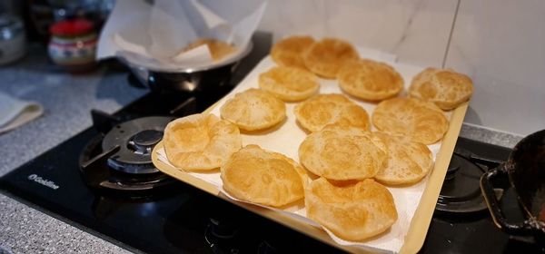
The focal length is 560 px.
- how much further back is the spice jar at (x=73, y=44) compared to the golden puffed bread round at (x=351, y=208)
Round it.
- About 46 cm
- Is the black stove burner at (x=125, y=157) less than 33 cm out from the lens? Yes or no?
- No
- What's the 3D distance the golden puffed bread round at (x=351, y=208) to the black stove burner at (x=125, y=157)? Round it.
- About 35 cm
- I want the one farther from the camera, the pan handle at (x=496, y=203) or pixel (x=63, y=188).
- Pixel (x=63, y=188)
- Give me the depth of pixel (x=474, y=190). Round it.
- About 79 cm
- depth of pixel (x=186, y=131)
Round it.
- About 80 cm
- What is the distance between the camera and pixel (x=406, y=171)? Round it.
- About 74 cm
